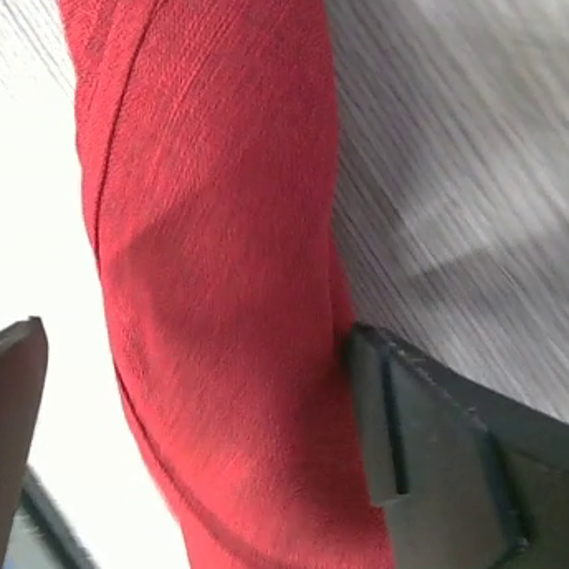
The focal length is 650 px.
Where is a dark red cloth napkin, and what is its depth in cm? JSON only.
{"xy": [209, 121], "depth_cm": 12.0}
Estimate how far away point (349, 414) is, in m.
0.142
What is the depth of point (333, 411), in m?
0.139
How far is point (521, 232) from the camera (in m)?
0.134
